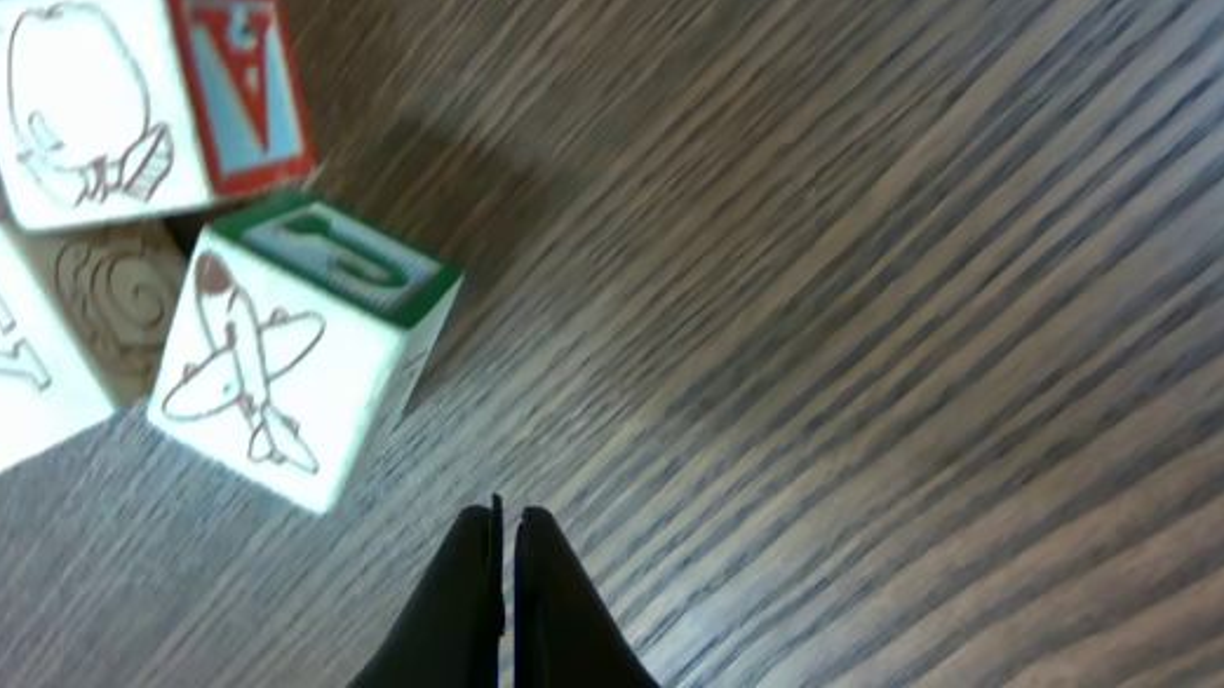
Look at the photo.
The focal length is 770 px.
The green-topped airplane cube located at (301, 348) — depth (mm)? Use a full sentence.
The z-distance from the camera to the green-topped airplane cube located at (301, 348) is 97 mm.
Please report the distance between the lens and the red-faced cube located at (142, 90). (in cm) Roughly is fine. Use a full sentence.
From where the picture was taken, the red-faced cube located at (142, 90) is about 9 cm away.
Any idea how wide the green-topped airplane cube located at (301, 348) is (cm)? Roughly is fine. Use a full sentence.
Measured across, the green-topped airplane cube located at (301, 348) comes to 3 cm.
